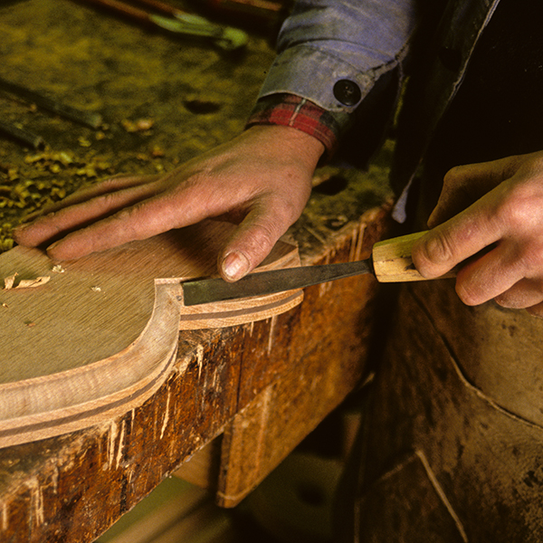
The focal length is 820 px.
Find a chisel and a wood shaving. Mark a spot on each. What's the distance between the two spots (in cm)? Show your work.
Chisel: pixel (300, 278), depth: about 57.6 cm
Wood shaving: pixel (33, 282), depth: about 56.4 cm
Gap across the image: about 18.2 cm
Depth gap = 57.6 - 56.4 = 1.2 cm
Straight-line distance = sqrt(gap across the image^2 + depth gap^2) = sqrt(18.2^2 + 1.2^2) = 18.2 cm
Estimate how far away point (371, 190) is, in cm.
78.8
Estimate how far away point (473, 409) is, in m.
0.729
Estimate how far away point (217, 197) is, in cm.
60.1
